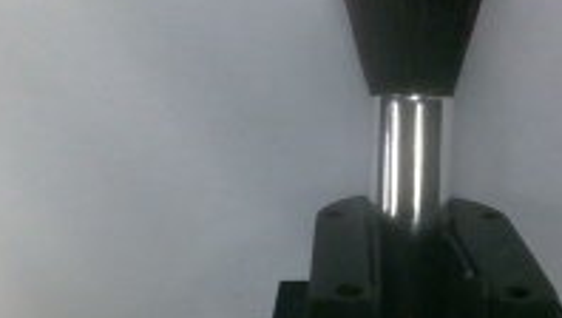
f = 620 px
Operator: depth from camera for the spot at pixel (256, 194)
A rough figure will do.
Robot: Somewhere near 12 centimetres.
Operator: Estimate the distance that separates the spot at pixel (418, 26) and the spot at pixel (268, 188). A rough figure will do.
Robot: Close to 5 centimetres.
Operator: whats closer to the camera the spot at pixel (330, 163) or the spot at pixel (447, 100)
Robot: That would be the spot at pixel (447, 100).
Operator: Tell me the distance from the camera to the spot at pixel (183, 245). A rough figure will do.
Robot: Around 12 centimetres.
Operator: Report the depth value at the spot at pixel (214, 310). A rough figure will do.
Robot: 12 centimetres.
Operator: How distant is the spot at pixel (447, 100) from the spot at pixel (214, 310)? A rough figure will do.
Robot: It's about 6 centimetres.
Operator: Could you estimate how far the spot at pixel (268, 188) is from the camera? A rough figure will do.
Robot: That's 12 centimetres.
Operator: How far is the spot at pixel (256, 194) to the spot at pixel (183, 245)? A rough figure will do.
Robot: It's about 2 centimetres.
